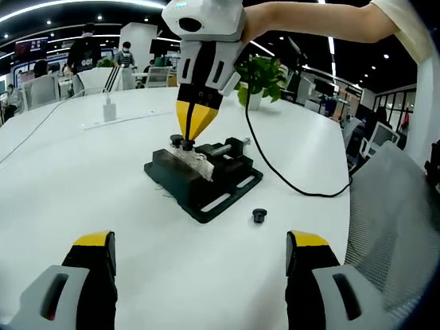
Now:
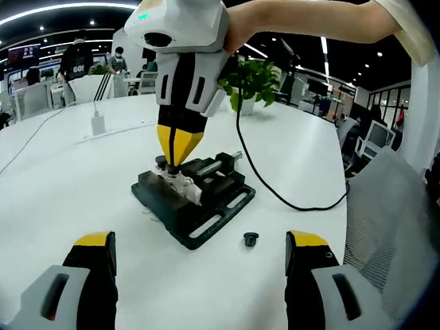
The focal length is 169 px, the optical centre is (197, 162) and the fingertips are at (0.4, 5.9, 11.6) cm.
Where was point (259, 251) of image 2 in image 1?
[267, 228]
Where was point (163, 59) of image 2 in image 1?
[186, 45]
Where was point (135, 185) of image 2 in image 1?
[148, 164]
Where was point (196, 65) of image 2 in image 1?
[216, 51]
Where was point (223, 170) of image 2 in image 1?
[232, 154]
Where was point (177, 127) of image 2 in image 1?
[195, 102]
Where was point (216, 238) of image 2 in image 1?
[226, 213]
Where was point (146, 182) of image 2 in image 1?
[160, 159]
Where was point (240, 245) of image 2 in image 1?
[249, 221]
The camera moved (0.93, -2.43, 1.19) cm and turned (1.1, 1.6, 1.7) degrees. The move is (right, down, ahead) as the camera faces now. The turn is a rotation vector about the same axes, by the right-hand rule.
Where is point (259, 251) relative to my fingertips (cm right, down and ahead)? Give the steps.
Match in image 1: (267, 228)
Lens distortion: too large to triangulate
Estimated depth ~ 17.2 cm
Right of the camera ~ 7.4 cm
Down from the camera ~ 10.7 cm
From the fingertips = (right, down, depth) - fingertips = (7.4, 10.7, 17.2) - (0.4, 5.9, 11.6) = (7.0, 4.8, 5.6) cm
Between the fingers? no
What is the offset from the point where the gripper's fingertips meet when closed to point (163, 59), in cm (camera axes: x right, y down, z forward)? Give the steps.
Match in image 1: (186, 45)
Lens distortion: too large to triangulate
Estimated depth ~ 15.8 cm
Right of the camera ~ -3.7 cm
Down from the camera ~ -11.3 cm
From the fingertips = (right, down, depth) - fingertips = (-3.7, -11.3, 15.8) - (0.4, 5.9, 11.6) = (-4.1, -17.2, 4.2) cm
Between the fingers? no
